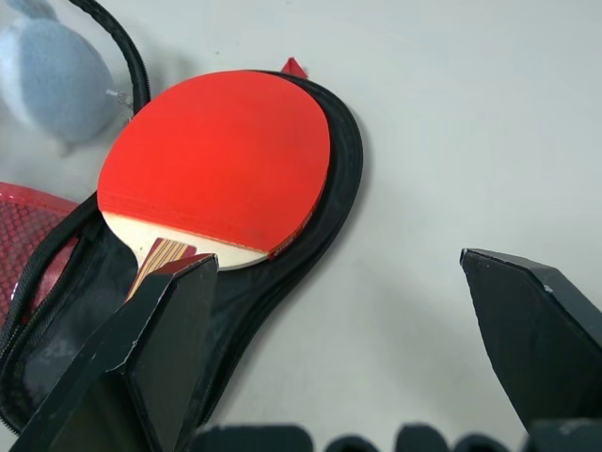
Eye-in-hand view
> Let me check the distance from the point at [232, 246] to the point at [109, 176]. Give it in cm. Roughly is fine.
around 9 centimeters
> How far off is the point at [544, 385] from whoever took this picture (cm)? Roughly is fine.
around 7 centimeters
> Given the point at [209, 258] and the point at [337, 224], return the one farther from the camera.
the point at [337, 224]
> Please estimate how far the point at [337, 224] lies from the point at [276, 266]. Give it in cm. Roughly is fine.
around 4 centimeters
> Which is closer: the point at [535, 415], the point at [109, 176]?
the point at [535, 415]
